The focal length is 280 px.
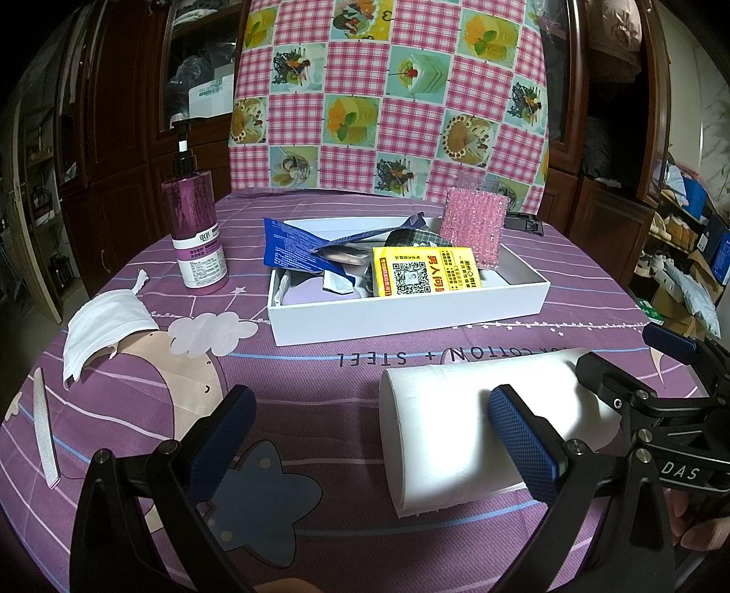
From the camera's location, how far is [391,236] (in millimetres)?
302

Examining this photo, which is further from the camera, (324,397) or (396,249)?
(396,249)

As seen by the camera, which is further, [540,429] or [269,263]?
[269,263]

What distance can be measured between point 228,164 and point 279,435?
0.676m

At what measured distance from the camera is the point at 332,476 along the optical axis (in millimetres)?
135

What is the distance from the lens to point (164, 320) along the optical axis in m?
0.230

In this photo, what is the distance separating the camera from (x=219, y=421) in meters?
0.076

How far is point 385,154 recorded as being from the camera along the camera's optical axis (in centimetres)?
53.7

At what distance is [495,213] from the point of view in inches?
11.64

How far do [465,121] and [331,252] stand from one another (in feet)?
1.403

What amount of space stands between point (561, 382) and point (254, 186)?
2.302ft

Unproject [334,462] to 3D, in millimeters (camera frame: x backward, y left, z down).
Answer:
(-142, 21, 90)

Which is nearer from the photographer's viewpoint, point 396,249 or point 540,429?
point 540,429

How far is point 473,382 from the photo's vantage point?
0.120 m

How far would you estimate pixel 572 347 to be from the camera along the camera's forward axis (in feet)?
0.740

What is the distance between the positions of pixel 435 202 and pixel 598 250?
537 millimetres

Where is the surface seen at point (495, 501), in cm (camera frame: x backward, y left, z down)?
(-11.9, -7.1, 11.2)

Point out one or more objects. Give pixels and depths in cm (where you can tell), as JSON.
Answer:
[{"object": "purple bottle", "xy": [196, 232], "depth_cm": 23.5}, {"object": "white paper roll", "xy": [479, 429], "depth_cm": 10.3}, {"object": "white face mask", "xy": [105, 324]}, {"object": "purple table", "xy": [319, 378], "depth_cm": 19.3}, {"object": "blue packet", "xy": [292, 248], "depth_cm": 27.4}, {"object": "white box", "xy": [402, 314], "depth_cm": 22.4}]
